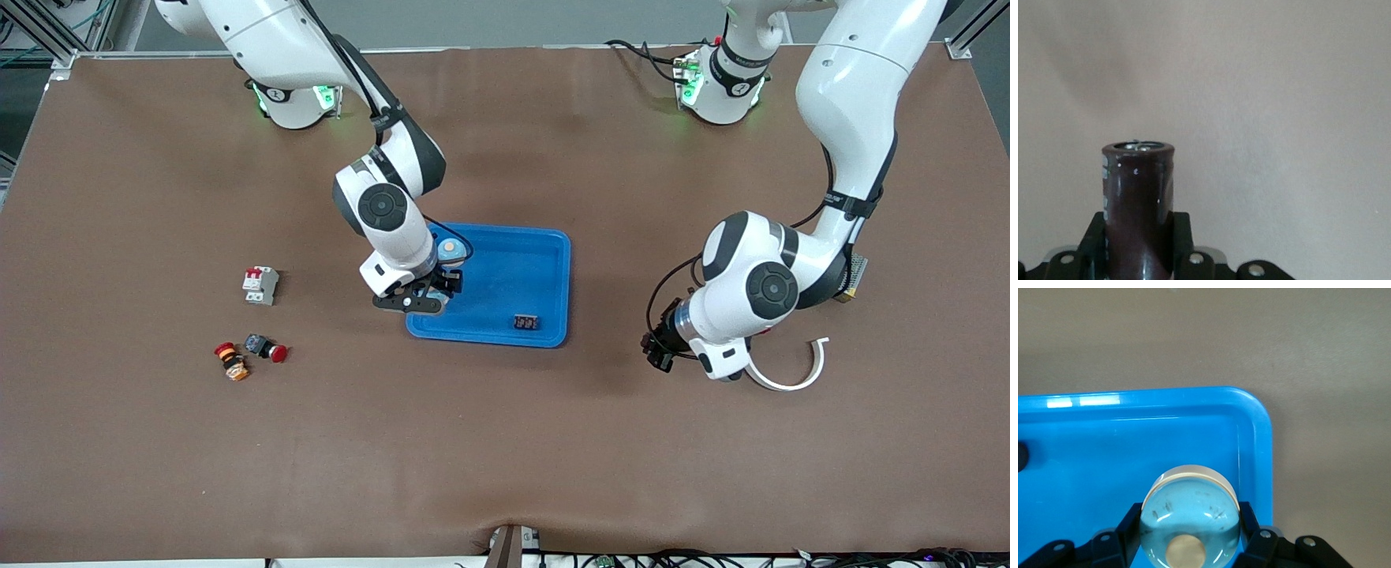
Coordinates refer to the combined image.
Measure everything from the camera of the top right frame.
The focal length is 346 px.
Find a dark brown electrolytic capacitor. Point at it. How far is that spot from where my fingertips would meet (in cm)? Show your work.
Where the fingertips would meet: at (1140, 244), depth ~ 16.4 cm
Dark brown electrolytic capacitor: at (1137, 199), depth ~ 12.5 cm
Ahead = object depth - fingertip depth = 12.5 - 16.4 = -3.9 cm
Right of the fingertips ~ 0.1 cm
Down from the fingertips ~ -3.1 cm
Straight-line distance = sqrt(ahead**2 + right**2 + down**2) = sqrt((-3.9)**2 + 0.1**2 + (-3.1)**2) = 5.0 cm
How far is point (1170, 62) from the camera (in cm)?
23.5
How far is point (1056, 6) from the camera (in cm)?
22.2
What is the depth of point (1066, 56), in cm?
23.3
